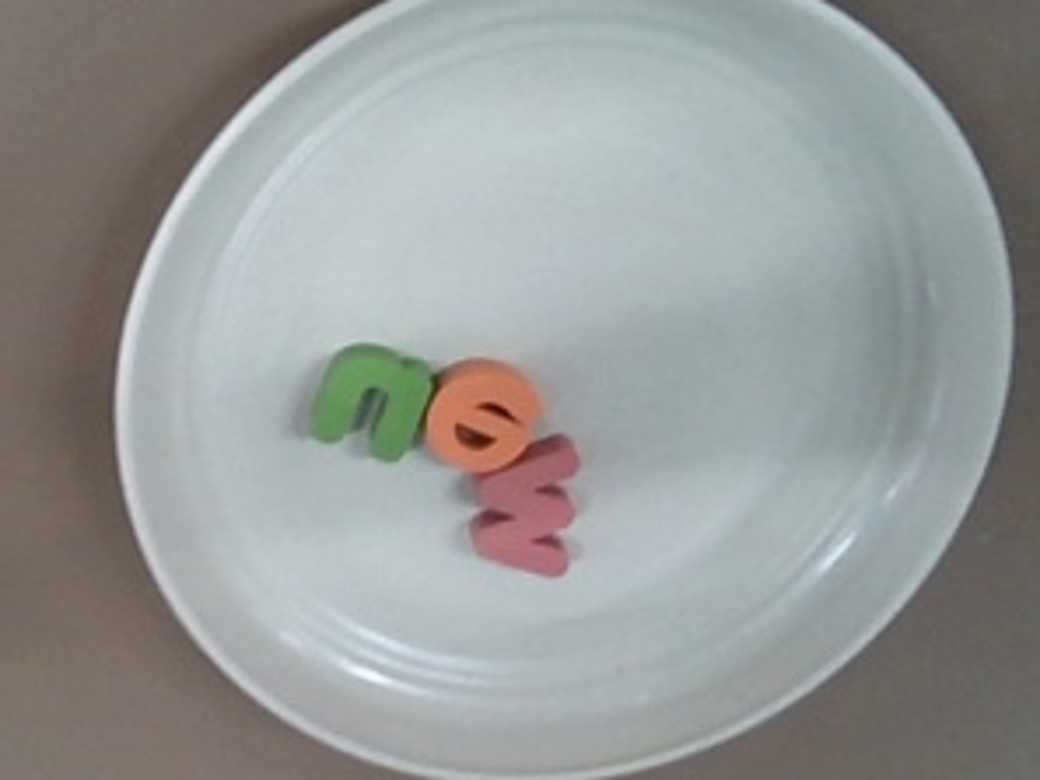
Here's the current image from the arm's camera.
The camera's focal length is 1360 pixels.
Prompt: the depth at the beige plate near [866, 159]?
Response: Close to 0.286 meters.

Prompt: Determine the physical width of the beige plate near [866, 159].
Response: Close to 0.195 meters.

